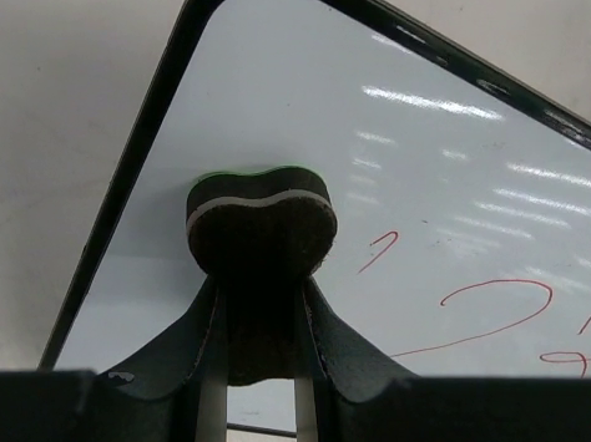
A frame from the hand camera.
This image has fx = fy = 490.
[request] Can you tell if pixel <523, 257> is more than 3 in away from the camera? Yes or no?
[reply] Yes
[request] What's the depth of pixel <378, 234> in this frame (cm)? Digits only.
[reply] 15.1
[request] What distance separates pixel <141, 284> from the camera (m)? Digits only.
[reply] 0.155
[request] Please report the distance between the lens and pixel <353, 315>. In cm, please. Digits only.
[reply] 17.5
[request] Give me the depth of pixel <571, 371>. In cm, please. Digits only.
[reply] 22.5
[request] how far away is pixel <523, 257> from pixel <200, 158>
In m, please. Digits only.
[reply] 0.111
